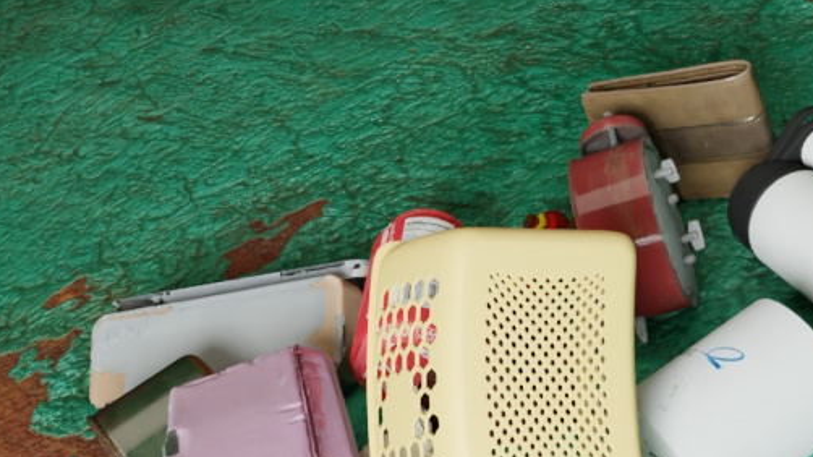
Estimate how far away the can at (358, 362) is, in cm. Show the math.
Edges: (446, 212), (351, 369)
Actual size ≈ 12.1 cm
Apparent size = √((446 - 351)² + (369 - 212)²) = 184 px
Focal length ≈ 1490 px
Depth = focal length · actual size / apparent size = 1490 · 12.1 / 184 = 98.0 cm
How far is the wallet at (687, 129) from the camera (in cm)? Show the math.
Edges: (585, 117), (769, 118)
Actual size ≈ 12.2 cm
Apparent size = √((769 - 585)² + (118 - 117)²) = 184 px
Depth = focal length · actual size / apparent size = 1490 · 12.2 / 184 = 98.8 cm
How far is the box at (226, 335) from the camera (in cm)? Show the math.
Edges: (90, 358), (358, 305)
Actual size ≈ 19.8 cm
Apparent size = √((358 - 90)² + (358 - 305)²) = 273 px
Depth = focal length · actual size / apparent size = 1490 · 19.8 / 273 = 108.1 cm
